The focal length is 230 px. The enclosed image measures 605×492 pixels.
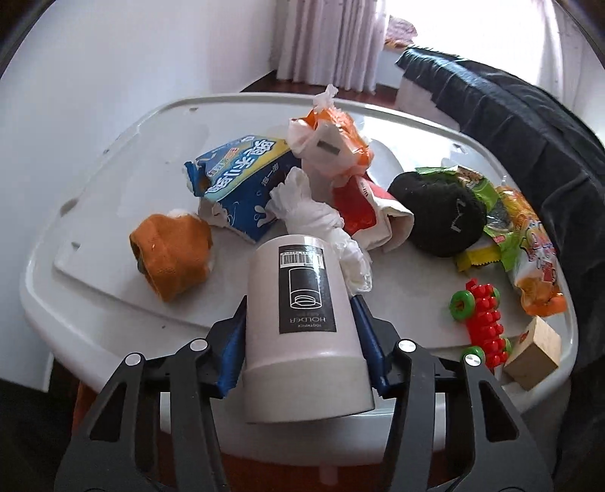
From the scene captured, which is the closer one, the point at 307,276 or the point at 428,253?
the point at 307,276

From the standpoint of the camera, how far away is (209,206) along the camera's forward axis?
5.04 inches

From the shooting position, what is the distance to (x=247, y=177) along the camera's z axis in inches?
5.03

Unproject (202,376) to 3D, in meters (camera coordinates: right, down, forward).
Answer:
(-0.034, 0.043, 0.063)

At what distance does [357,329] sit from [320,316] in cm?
2.1

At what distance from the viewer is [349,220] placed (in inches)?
5.69

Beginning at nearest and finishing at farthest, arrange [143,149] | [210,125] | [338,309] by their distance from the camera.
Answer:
1. [338,309]
2. [143,149]
3. [210,125]

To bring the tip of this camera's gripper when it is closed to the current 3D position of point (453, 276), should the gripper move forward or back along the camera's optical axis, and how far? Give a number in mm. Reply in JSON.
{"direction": "forward", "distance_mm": 23}

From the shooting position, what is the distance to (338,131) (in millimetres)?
133

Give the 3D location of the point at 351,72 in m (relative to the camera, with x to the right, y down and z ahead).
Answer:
(0.369, -1.363, 1.432)

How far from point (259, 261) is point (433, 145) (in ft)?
1.092

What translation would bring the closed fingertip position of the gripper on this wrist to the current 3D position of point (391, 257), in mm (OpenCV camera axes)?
(63, -27, 30)

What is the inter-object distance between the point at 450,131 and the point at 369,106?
16.3 cm

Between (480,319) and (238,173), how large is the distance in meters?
0.179

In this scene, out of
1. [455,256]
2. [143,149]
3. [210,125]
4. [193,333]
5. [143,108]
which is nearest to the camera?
[193,333]

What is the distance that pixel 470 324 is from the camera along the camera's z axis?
0.119 m

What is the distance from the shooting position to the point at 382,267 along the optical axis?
0.506ft

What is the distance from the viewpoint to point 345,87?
1555 millimetres

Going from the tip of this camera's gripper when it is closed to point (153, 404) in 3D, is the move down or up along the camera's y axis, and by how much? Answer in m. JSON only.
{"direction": "down", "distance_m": 0.018}

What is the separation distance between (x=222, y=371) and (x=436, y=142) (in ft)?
1.288

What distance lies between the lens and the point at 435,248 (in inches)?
5.88

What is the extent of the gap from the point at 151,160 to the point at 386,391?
298mm

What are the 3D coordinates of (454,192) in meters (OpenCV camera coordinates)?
(0.101, -0.036, 0.131)

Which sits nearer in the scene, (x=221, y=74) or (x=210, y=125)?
(x=210, y=125)

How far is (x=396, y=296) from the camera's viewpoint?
141mm

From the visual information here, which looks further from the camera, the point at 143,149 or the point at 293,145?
the point at 143,149

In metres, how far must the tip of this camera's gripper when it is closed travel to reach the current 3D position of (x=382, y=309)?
0.049
